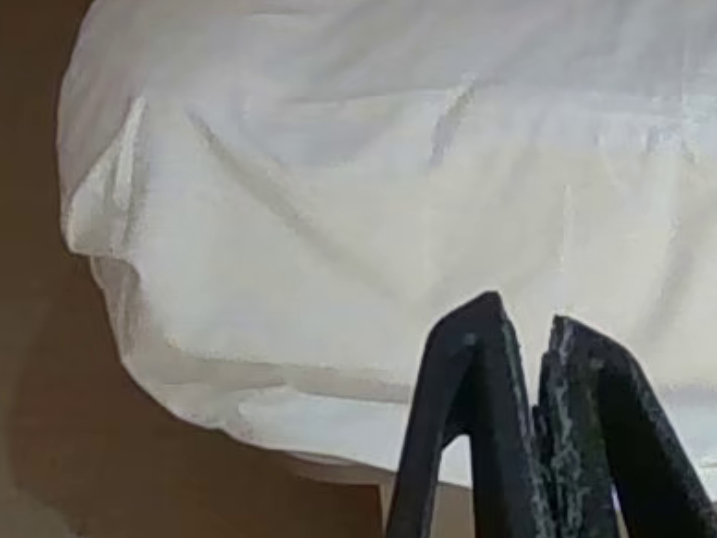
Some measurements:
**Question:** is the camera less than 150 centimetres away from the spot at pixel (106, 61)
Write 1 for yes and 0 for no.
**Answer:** 1

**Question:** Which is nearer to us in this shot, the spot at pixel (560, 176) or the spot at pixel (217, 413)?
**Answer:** the spot at pixel (560, 176)

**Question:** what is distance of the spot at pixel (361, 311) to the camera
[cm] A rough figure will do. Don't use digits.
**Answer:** seventy-two centimetres

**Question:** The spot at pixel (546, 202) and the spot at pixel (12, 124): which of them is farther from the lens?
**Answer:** the spot at pixel (12, 124)

